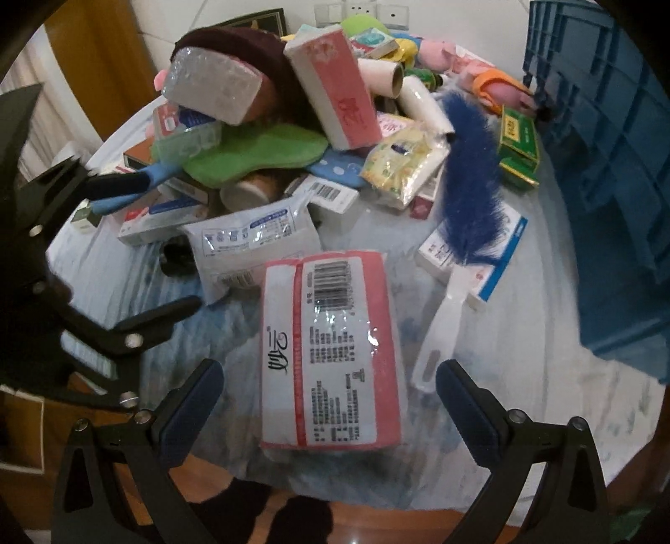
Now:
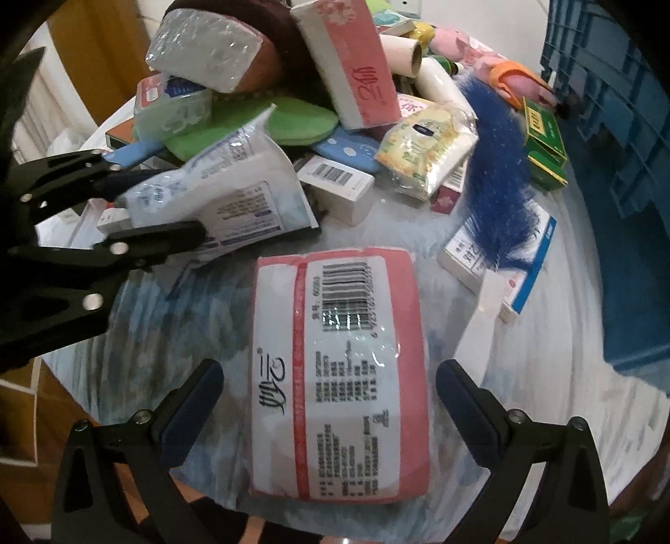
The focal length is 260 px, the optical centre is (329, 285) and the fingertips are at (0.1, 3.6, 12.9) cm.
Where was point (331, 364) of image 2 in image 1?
[321, 335]
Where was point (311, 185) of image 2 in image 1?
[306, 201]
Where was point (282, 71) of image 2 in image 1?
[279, 102]
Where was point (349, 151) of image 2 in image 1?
[337, 170]
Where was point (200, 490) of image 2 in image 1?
[215, 462]
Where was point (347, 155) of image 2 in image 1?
[336, 174]
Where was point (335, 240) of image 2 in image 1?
[329, 245]
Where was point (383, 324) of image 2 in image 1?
[359, 306]
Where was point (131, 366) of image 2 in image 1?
[154, 358]
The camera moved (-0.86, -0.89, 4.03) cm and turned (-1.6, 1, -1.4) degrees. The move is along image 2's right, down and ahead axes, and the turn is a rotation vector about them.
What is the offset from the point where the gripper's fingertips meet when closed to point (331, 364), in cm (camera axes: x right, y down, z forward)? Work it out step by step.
Match in image 1: (321, 335)
Lens distortion: small
Without the rotation = (321, 335) rotated by (1.6, -1, 1.4) degrees = (315, 327)
Disparity in y = 327 − 364 = -37 px
Pixels from centre = 327 − 285 = 42 px
Depth = (focal length × move down − pixels from centre × move ahead) / disparity = (260 × (-0.89) − 42 × 4.03) / (-37) = (-231.4 − 169.26) / (-37) = -400.66 / (-37) = 10.8 cm
Right of the camera = (x − centre x) × depth / focal length = (331 − 329) × 10.8 / 260 = 0.1 cm
Down from the camera = (y − centre y) × depth / focal length = (364 − 285) × 10.8 / 260 = 3.3 cm
From the fingertips = (right, down, depth) − fingertips = (0.1, 3.3, 10.8) − (0.1, 3.6, 12.9) = (0.0, -0.3, -2.1) cm
Would the fingertips close on that exact spot? yes
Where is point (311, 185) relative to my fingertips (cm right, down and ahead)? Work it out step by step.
Match in image 1: (306, 201)
Lens distortion: small
Without the rotation = (306, 201) rotated by (1.6, -1, 1.4) degrees = (303, 192)
Disparity in x = 303 − 311 = -8 px, too small to triangulate
Depth by eye ≈ 17.4 cm
Right of the camera ≈ -1.3 cm
Down from the camera ≈ -7.1 cm
From the fingertips = (right, down, depth) − fingertips = (-1.3, -7.1, 17.4) − (0.1, 3.6, 12.9) = (-1.4, -10.7, 4.5) cm
Would the fingertips close on that exact spot? no
